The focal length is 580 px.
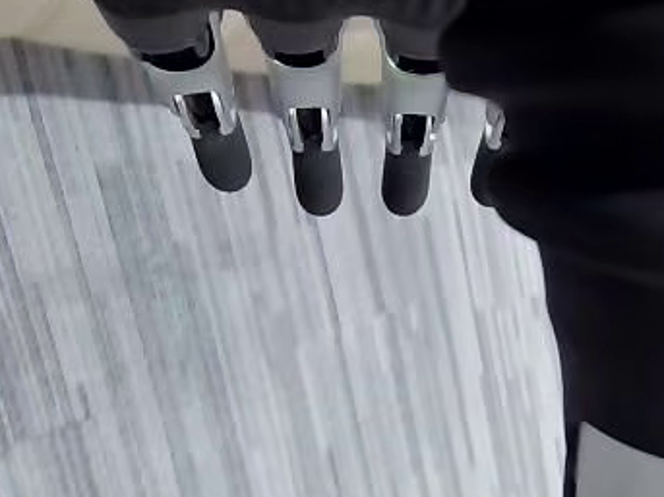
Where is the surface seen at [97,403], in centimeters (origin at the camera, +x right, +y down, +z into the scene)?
(-24.6, 16.8, 67.1)

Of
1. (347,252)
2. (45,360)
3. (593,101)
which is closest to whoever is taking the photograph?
(593,101)

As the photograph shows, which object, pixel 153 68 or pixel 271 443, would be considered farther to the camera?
pixel 271 443

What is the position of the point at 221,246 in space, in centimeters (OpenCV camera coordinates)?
(-14.3, -0.1, 81.7)

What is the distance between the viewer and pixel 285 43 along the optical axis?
0.13 metres

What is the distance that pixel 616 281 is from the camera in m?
0.05

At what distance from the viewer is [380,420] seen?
0.97 meters

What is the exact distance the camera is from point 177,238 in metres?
0.77

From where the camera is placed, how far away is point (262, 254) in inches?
33.82

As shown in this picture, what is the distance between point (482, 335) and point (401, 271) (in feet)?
0.94

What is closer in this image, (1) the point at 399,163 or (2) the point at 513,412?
(1) the point at 399,163

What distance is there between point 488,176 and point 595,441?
3.4cm

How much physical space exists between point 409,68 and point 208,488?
28.67 inches

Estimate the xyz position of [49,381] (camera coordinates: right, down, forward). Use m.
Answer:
(-0.278, 0.136, 0.639)

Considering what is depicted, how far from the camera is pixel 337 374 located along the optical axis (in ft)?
3.03

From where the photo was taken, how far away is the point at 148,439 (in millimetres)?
706

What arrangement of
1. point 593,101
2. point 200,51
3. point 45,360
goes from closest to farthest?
point 593,101 → point 200,51 → point 45,360

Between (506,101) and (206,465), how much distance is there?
0.77 metres

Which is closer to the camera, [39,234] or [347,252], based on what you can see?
[39,234]

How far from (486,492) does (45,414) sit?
85.7cm

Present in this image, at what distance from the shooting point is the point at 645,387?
0.06m

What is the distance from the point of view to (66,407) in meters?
0.65

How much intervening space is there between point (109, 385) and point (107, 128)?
286 millimetres
